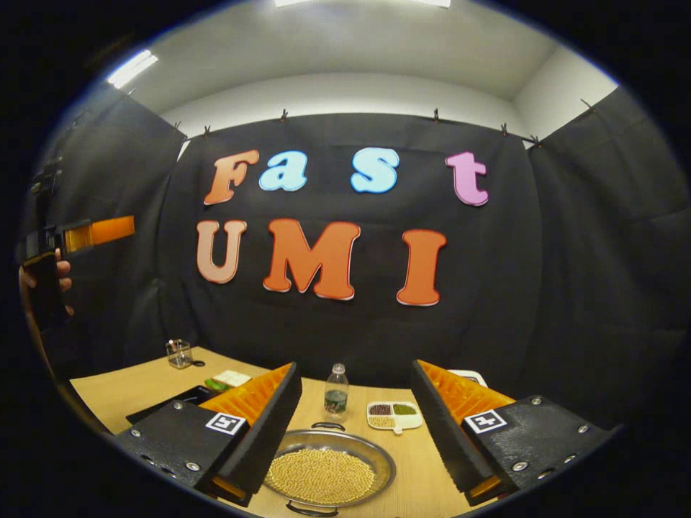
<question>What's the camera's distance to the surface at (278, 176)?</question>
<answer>92.1 cm</answer>
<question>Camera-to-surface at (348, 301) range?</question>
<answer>82.9 cm</answer>
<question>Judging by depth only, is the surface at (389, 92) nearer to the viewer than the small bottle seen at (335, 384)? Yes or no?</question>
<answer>No</answer>
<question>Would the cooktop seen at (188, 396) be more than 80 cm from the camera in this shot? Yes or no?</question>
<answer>No</answer>
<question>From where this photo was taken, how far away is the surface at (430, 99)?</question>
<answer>106.3 cm</answer>
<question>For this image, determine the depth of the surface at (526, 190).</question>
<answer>79.8 cm</answer>
